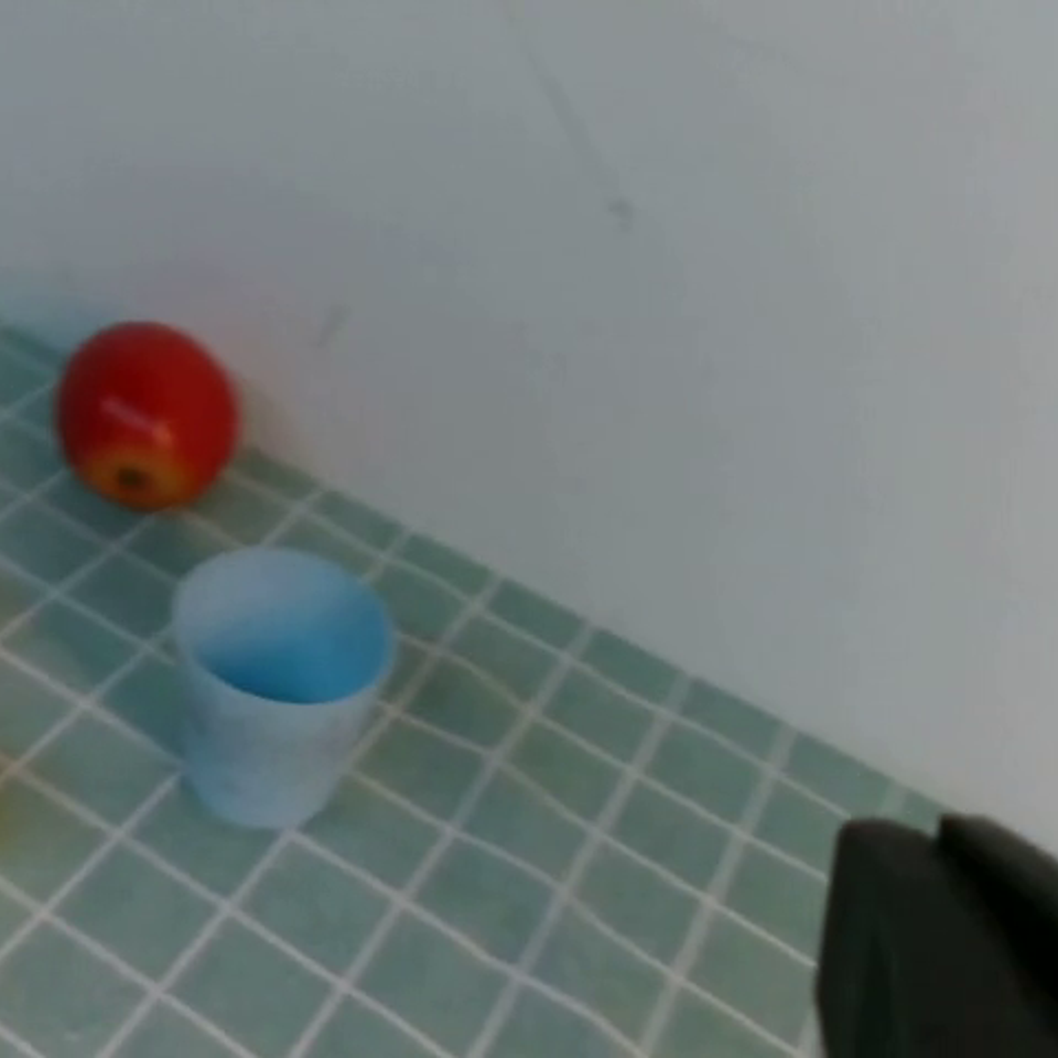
Query: Would rotating the camera to the right push the apple further from the centre of view?
Options: yes | no
Result: yes
Query: If the camera rolled a half turn around its lens axis, which side of the image would the apple be on, left or right?
Options: right | left
Result: right
